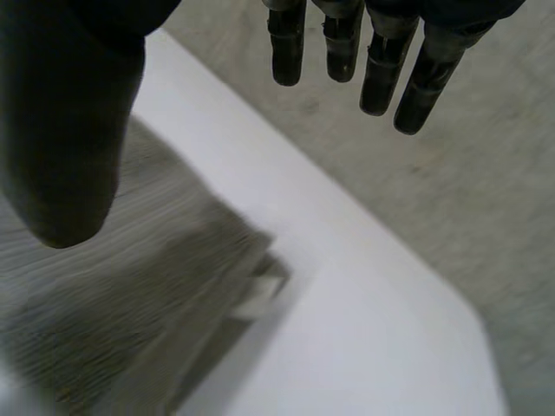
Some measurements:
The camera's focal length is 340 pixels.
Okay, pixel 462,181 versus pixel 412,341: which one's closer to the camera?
pixel 412,341

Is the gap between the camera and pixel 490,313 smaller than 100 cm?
yes

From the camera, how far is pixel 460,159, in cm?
52.0 cm

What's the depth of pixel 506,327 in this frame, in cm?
55.7 cm

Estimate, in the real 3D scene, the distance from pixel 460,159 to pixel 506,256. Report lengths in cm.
17.1 cm

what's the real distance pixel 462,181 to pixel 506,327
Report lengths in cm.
25.6 cm

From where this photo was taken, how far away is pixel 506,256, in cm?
53.0 cm

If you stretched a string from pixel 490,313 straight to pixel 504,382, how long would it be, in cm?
13.3 cm

